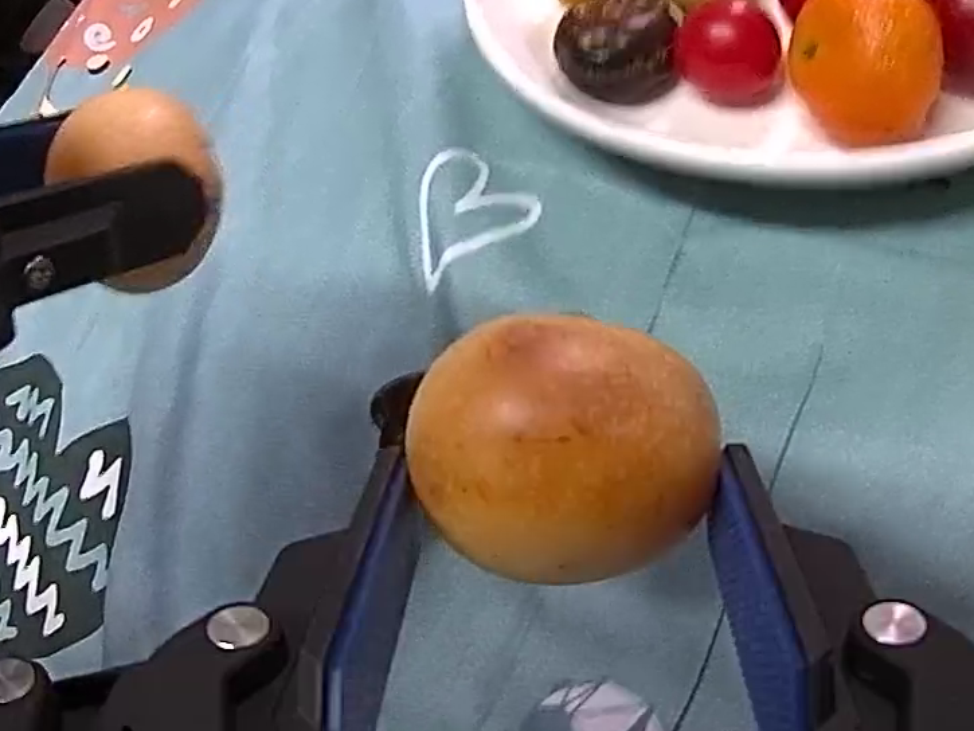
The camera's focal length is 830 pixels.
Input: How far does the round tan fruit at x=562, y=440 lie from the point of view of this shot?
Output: 9.8 cm
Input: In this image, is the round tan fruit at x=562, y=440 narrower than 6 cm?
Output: yes
